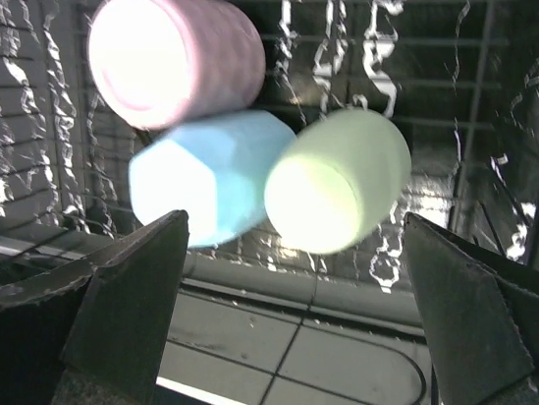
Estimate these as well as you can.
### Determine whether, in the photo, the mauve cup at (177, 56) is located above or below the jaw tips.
Above.

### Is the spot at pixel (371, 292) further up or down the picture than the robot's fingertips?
Down.

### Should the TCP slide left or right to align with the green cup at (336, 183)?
Right.

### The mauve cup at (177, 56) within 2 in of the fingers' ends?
Nope.

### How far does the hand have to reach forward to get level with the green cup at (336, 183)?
1.2 in.

